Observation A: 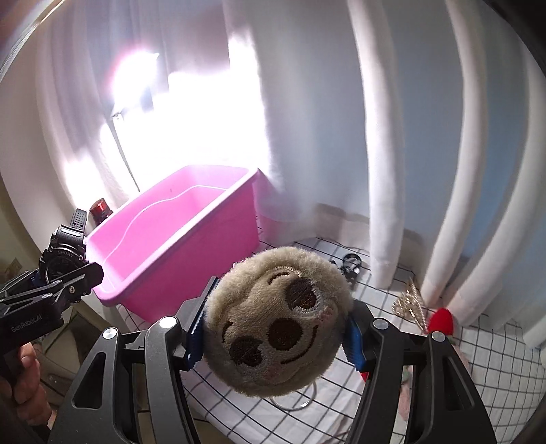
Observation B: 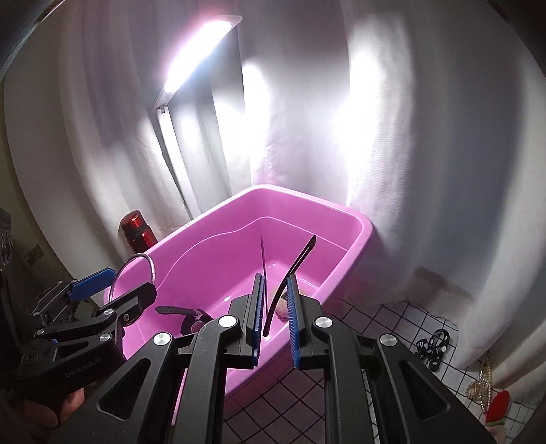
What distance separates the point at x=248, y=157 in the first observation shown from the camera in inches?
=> 15.6 inches.
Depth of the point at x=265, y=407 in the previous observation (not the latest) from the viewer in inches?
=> 9.1 inches.
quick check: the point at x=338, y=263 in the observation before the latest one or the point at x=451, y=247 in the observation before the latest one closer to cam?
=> The point at x=451, y=247 in the observation before the latest one.
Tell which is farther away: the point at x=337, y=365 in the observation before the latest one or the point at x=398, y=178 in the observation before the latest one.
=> The point at x=337, y=365 in the observation before the latest one.
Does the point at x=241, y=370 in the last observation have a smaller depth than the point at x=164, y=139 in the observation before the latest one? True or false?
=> True.
